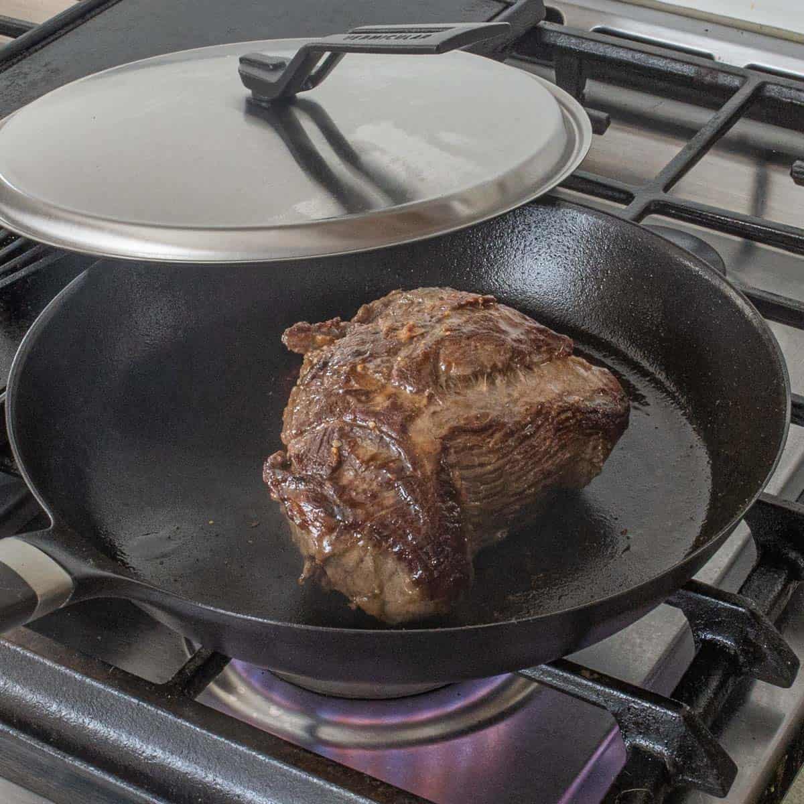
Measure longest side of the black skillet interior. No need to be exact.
Roughly 12in at its longest.
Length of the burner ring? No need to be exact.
4in.
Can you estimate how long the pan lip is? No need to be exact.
I'd put the pan lip at 9in.
